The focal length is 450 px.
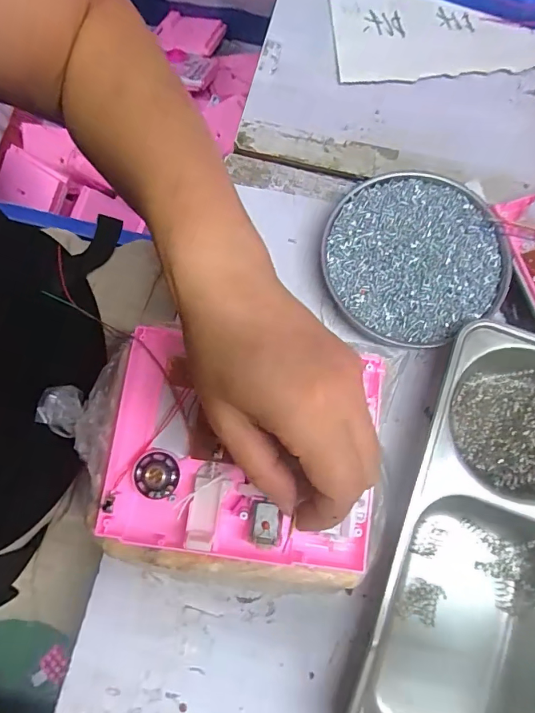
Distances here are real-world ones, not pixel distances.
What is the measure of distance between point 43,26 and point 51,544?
357mm

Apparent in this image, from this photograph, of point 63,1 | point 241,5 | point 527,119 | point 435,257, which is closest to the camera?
point 63,1

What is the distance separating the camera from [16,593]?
37.1cm

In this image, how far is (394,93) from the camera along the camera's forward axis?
381mm

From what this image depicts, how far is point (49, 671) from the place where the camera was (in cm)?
90.1

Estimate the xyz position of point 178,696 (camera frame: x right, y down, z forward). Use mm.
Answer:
(-57, 218, 290)

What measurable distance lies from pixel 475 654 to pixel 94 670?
0.25m

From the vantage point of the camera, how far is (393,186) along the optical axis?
1.138 ft

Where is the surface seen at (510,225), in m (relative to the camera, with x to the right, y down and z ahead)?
(0.176, -0.095, 0.329)

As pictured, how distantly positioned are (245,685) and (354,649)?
0.07 meters

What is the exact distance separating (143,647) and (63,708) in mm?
58

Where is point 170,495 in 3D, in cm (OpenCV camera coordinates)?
(-6.0, 8.6, 28.1)

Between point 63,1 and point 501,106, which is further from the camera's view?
point 501,106

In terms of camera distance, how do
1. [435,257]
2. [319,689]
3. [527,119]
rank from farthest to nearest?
[527,119] > [435,257] > [319,689]

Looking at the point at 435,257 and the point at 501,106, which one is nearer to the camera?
the point at 435,257

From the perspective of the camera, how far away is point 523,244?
0.34 m

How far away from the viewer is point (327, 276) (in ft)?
1.11

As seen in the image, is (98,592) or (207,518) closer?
(207,518)

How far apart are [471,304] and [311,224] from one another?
0.438 ft

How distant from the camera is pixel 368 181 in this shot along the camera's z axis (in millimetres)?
346

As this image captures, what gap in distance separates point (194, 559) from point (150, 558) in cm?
2.6

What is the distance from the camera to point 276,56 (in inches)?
15.38

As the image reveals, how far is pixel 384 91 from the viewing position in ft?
1.25
